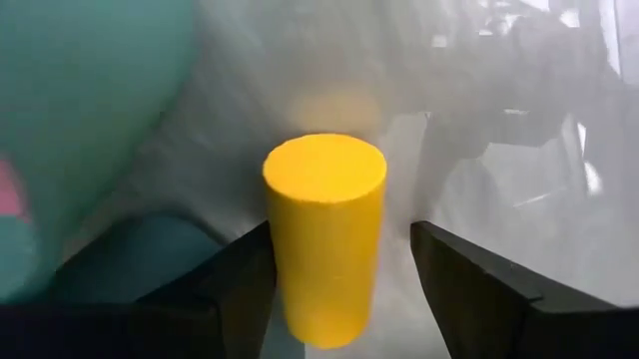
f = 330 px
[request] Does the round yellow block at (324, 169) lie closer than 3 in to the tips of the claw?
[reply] Yes
